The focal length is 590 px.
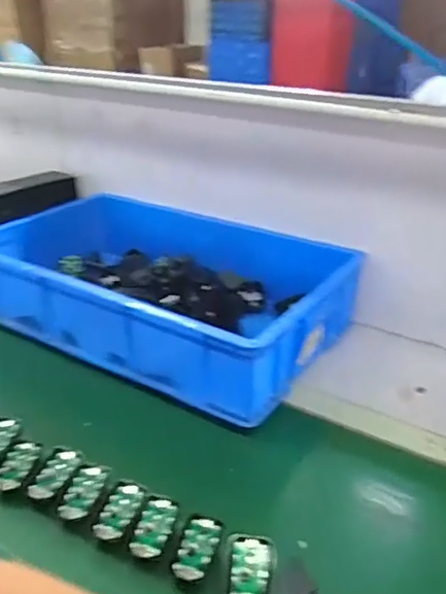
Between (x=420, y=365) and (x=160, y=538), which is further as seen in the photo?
(x=420, y=365)

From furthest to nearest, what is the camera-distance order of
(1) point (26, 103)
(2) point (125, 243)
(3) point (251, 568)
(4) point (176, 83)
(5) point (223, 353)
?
(1) point (26, 103), (2) point (125, 243), (4) point (176, 83), (5) point (223, 353), (3) point (251, 568)

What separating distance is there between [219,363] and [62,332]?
0.316 m

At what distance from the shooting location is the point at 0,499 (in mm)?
720

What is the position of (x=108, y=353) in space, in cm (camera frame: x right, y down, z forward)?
(-18.2, 9.0, 93.1)

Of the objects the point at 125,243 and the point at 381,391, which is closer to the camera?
the point at 381,391

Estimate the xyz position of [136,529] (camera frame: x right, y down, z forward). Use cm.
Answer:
(-9.6, 25.9, 65.5)

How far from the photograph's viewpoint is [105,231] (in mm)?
1281

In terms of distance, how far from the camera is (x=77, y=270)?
123.0cm

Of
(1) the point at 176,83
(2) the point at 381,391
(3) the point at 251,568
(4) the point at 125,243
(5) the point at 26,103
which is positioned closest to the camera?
(3) the point at 251,568

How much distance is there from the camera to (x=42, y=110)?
1.429 m

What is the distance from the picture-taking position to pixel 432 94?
1.433m

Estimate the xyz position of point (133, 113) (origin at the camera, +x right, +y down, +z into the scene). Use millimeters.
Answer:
(-201, -412, 1308)

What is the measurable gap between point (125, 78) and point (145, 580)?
0.943 m

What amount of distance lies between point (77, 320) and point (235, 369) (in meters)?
0.300

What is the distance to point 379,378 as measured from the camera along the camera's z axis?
0.929 metres

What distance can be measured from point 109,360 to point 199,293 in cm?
23.0

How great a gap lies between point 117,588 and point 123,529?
0.059 metres

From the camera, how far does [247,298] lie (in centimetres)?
115.8

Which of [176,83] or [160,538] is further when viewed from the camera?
[176,83]

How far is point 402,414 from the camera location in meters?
0.874

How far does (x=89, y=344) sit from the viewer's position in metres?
0.949

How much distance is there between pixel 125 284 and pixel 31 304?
20.8 cm
